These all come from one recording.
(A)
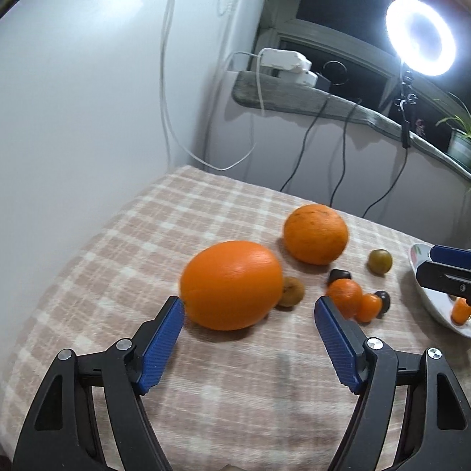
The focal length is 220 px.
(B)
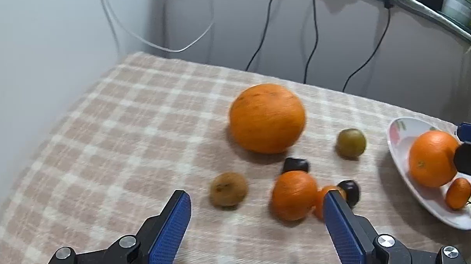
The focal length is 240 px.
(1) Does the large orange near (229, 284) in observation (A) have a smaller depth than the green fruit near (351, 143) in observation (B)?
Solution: yes
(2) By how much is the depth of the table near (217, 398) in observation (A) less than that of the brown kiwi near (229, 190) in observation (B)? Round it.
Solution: 6 cm
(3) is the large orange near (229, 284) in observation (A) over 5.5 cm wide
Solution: yes
